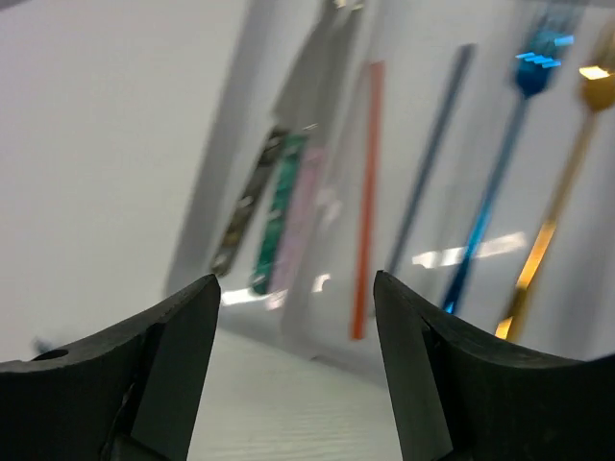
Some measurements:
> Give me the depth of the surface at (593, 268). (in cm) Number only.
21.6
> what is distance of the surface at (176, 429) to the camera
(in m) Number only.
0.101
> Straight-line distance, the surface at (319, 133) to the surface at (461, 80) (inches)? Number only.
3.9
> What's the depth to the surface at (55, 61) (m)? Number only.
0.347
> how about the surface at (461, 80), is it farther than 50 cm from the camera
no
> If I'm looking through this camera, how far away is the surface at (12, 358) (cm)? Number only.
31.3
